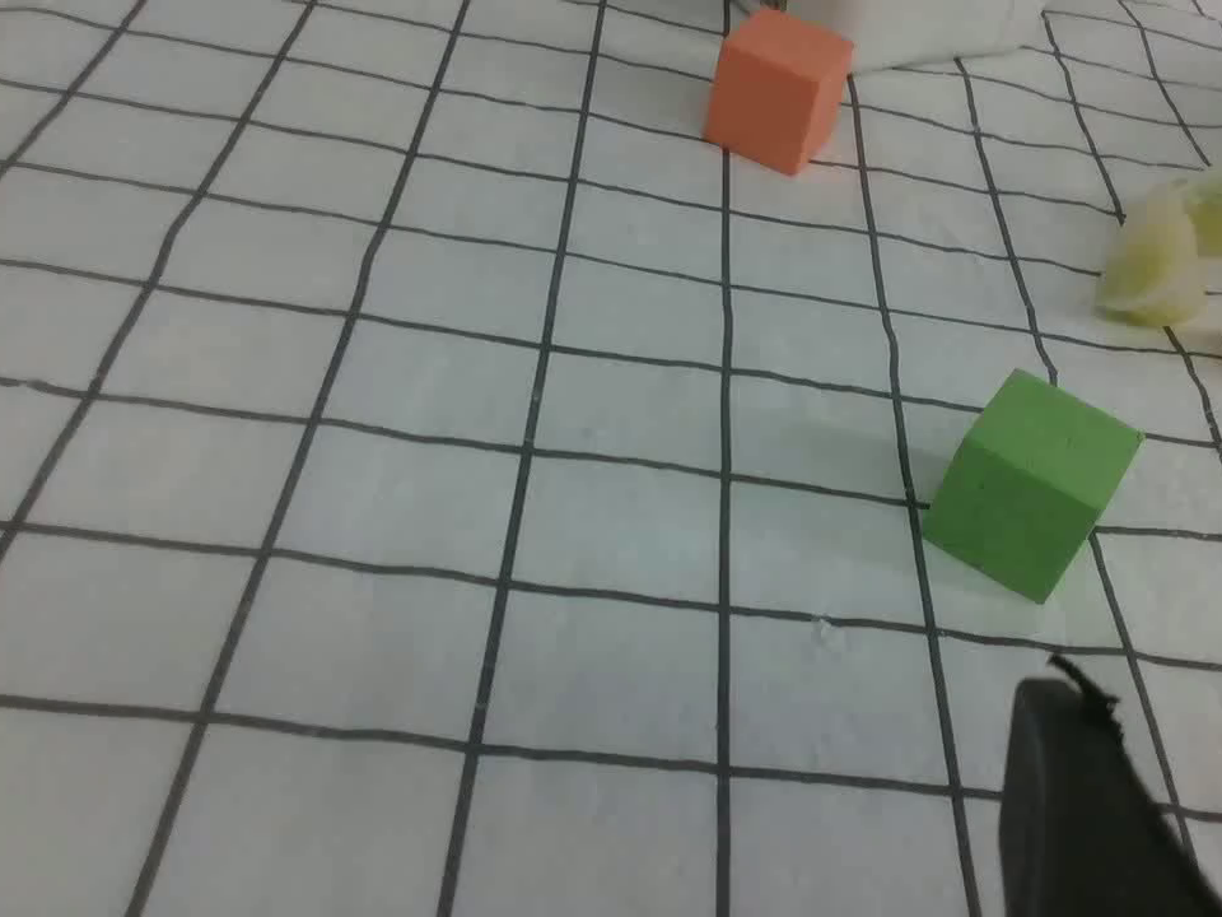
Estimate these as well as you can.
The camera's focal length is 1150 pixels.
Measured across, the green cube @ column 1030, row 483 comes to 3.5 cm.
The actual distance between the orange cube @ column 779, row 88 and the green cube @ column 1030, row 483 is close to 17.8 cm.
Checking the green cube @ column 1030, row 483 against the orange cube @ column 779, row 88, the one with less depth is the green cube.
